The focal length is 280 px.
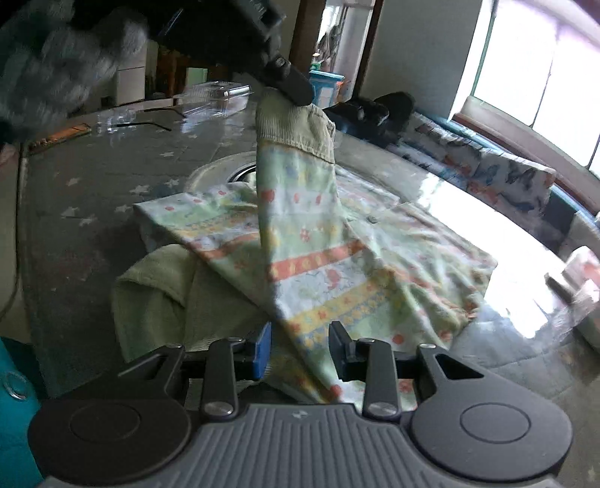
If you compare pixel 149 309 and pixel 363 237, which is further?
pixel 363 237

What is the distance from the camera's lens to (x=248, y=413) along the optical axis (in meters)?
0.053

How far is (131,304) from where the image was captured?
15.4cm

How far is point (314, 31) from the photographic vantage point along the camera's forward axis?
2.023m

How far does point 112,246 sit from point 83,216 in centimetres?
7.8

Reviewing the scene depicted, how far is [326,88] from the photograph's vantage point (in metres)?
3.143

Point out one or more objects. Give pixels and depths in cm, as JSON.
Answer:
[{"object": "corduroy cuff", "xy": [296, 126], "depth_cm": 16.8}, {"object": "printed shirt", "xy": [393, 248], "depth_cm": 29.4}]

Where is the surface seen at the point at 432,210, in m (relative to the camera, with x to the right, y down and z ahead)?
(0.209, -0.079, 0.401)

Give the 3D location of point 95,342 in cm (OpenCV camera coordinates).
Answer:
(-13.9, 5.6, 14.4)

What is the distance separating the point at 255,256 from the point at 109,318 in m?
0.123

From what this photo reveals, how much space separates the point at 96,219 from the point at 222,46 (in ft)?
0.742

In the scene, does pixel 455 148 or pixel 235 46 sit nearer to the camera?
pixel 235 46

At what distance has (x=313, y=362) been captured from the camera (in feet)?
0.505

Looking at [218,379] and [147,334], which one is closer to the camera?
[218,379]

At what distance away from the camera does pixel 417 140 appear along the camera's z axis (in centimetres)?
164.3

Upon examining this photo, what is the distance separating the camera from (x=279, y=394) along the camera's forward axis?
6.05 inches

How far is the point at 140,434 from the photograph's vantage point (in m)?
0.041

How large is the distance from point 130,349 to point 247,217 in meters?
0.168
